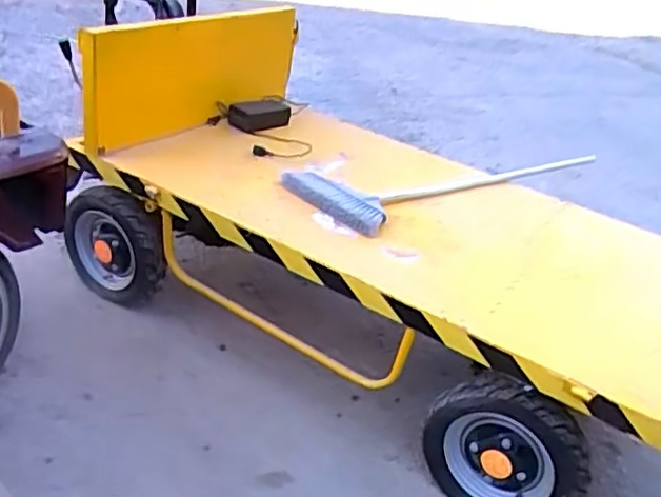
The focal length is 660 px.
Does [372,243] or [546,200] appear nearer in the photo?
[372,243]

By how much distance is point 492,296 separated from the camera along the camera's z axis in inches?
50.03

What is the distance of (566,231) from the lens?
159.3cm

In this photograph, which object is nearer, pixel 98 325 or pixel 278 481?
pixel 278 481

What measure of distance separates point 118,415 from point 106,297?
1.131 ft

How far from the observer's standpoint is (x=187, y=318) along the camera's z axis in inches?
63.15

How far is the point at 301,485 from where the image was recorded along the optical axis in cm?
130.0

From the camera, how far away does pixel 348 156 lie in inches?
68.08

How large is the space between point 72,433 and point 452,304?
0.790 metres

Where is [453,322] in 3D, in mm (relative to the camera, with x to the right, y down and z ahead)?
(221, 134, 1184)

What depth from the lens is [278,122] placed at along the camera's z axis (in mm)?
1805

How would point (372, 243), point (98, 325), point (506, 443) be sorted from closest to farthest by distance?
point (506, 443), point (372, 243), point (98, 325)

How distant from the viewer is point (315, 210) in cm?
144.4

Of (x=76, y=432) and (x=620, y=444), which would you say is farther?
(x=620, y=444)

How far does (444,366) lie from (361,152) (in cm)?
60.2

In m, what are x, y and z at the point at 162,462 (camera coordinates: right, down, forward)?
(-0.328, 0.418, 1.285)

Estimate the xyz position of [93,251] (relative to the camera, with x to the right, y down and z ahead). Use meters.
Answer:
(-0.591, 0.007, 1.638)

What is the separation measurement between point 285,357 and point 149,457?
41.1 cm

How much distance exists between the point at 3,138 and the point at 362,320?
93.9 cm

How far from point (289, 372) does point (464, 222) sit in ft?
1.772

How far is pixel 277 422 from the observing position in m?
1.425

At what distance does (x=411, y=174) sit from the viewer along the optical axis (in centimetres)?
172.8

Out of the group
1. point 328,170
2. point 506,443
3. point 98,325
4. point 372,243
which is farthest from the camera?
point 328,170
